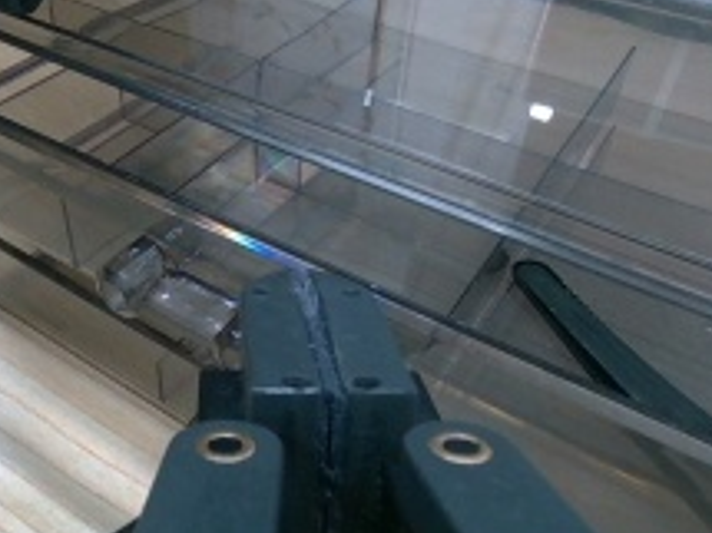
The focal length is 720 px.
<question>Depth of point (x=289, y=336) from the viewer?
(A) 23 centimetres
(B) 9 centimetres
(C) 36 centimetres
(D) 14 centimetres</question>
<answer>(B)</answer>
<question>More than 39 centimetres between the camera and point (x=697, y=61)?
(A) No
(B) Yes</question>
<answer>(A)</answer>
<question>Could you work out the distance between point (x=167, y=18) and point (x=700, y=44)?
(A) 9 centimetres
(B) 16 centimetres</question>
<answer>(B)</answer>
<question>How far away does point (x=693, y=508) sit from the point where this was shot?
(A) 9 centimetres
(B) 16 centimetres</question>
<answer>(A)</answer>
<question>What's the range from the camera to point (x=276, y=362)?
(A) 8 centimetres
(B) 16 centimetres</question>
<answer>(A)</answer>
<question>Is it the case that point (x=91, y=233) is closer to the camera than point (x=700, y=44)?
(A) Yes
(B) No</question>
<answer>(A)</answer>
